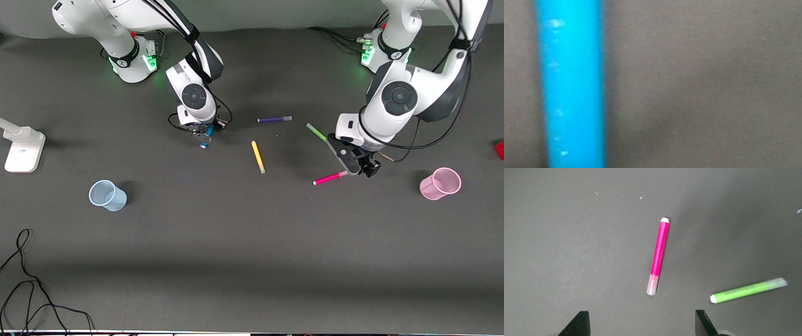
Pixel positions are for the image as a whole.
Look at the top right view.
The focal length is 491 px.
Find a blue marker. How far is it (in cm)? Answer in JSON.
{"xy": [567, 70], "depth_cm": 11.5}
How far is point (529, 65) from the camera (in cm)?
13.3
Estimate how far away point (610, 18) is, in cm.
13.2
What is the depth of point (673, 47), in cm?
13.9
